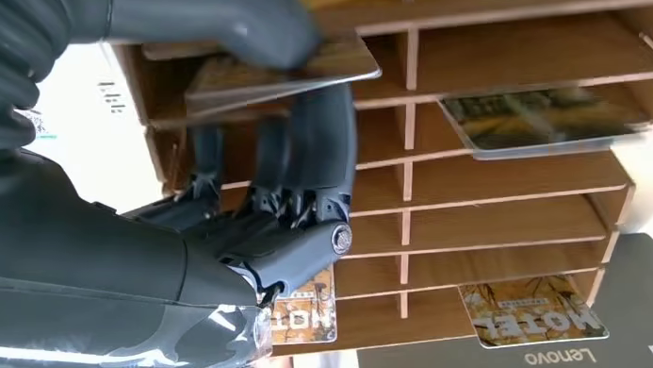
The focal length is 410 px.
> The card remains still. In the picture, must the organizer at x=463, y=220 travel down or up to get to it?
down
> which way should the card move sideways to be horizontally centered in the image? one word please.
left
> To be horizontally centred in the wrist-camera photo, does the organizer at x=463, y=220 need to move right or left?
left
